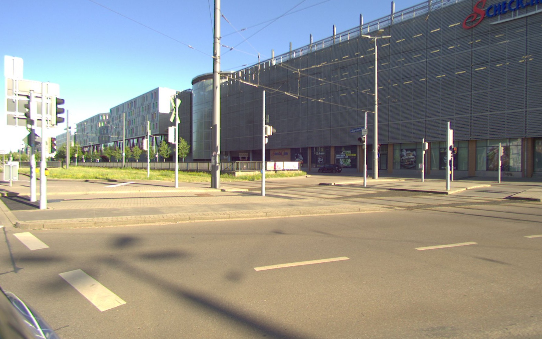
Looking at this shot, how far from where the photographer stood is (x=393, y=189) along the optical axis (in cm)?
1459

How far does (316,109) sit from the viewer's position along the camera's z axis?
5591 centimetres

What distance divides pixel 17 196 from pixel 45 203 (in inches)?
90.4

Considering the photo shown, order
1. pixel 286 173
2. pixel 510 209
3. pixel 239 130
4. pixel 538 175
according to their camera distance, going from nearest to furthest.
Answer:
pixel 510 209 → pixel 286 173 → pixel 538 175 → pixel 239 130

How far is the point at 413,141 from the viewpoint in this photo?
143 ft

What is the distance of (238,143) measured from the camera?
7314 cm

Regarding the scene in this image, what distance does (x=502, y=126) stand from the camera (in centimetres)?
3528

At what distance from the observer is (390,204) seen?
937 centimetres

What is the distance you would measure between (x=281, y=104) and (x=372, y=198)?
5862 centimetres

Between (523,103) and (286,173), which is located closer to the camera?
(286,173)

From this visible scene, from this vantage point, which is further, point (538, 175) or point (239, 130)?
point (239, 130)

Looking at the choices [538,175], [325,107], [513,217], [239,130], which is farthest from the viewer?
[239,130]

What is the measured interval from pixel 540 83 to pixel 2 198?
44966 millimetres

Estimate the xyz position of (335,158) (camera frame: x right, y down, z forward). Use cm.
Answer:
(1144, -193, 5357)

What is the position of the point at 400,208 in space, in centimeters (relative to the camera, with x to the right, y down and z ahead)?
(370, 107, 869)

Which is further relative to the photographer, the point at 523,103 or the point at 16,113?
the point at 523,103

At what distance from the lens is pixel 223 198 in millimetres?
9138

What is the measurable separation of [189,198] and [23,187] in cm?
626

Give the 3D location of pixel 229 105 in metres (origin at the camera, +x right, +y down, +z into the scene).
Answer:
(-10.26, -15.62, 75.91)

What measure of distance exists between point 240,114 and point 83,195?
65.0 meters

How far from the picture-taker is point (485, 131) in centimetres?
3646

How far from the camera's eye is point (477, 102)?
1468 inches

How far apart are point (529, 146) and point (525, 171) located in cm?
275
